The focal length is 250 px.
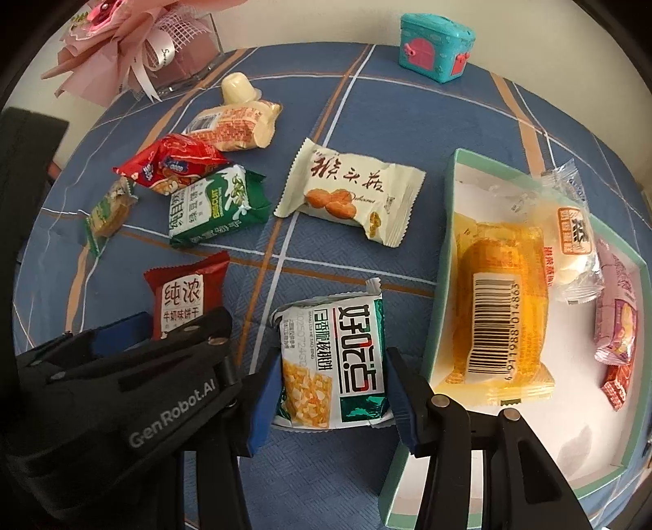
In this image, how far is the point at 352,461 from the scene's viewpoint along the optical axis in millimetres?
117

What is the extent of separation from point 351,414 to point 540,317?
9.7cm

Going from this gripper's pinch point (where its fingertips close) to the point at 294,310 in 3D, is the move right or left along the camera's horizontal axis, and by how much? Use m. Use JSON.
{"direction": "left", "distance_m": 0.019}

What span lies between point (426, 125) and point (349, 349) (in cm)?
20.2

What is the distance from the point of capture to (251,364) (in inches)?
5.33

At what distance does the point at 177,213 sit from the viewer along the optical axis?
0.471 ft

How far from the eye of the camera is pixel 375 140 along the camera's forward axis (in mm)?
176

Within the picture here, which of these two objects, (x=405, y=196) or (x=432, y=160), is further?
(x=432, y=160)

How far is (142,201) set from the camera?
18.1 cm

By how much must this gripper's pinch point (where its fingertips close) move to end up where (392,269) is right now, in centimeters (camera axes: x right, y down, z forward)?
(3.6, -4.7, 1.8)

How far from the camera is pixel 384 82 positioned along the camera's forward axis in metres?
0.202

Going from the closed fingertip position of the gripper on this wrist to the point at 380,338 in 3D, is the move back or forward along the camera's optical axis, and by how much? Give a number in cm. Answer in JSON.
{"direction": "back", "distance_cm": 1.8}

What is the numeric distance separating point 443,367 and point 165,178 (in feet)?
0.735

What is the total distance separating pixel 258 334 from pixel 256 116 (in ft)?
0.535

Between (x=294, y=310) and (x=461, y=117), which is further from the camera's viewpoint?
(x=461, y=117)

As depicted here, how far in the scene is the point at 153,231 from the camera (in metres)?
0.169

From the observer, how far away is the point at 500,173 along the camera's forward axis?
0.137 metres

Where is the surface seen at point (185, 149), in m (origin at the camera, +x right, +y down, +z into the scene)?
(-0.102, -0.097, 0.135)

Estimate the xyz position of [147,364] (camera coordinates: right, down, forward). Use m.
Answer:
(-0.055, 0.023, 0.058)

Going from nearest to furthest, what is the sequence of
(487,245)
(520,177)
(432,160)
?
(487,245) < (520,177) < (432,160)

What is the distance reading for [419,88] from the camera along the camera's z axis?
0.199 m

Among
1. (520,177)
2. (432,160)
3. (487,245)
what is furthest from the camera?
(432,160)

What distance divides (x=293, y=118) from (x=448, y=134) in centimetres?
14.0

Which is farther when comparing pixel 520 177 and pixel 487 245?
pixel 520 177

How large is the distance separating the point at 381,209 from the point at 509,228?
0.075m

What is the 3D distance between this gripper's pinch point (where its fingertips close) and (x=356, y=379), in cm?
2.6

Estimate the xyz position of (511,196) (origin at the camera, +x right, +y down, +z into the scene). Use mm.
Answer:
(132, -66, 139)
